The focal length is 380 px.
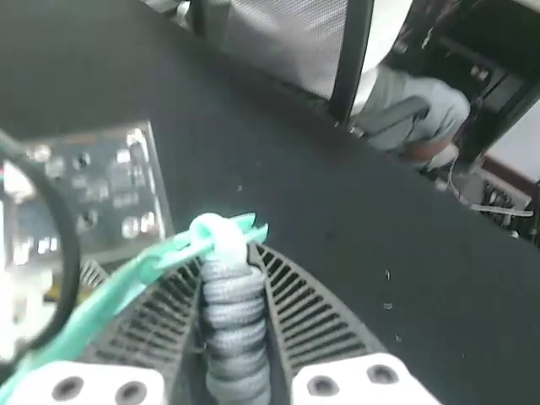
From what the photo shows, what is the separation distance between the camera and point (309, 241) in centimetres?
39.4

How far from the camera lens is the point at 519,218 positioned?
148.3 cm

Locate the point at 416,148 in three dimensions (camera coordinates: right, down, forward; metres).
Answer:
(0.483, -0.157, 1.231)

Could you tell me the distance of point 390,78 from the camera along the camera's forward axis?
0.960 metres

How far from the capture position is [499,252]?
1.435ft

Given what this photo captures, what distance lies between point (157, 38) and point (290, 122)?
0.766 ft

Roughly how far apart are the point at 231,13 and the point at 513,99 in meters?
1.297

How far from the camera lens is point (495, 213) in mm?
1524

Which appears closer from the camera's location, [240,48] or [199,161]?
[199,161]

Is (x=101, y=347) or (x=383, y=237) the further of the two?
(x=383, y=237)

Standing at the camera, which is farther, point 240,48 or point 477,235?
point 240,48

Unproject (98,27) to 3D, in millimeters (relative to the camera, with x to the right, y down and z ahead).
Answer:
(-234, -238, 537)

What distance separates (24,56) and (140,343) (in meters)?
0.516

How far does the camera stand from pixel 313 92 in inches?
26.73

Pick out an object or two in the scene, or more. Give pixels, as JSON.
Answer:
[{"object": "grey braided zip cord", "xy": [226, 304]}, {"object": "circuit board", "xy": [92, 194]}]

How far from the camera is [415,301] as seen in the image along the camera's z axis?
378 millimetres

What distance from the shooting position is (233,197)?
16.07 inches

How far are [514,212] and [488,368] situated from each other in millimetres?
1411
